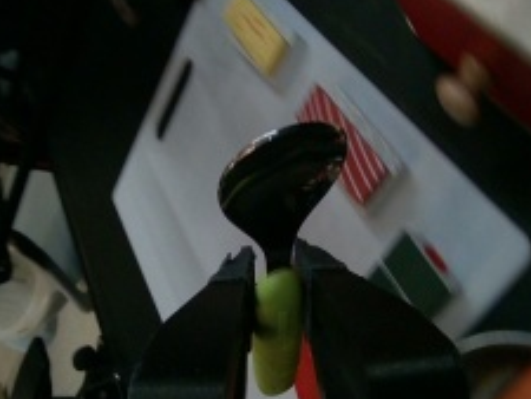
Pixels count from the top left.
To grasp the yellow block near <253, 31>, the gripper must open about 3.2 centimetres.
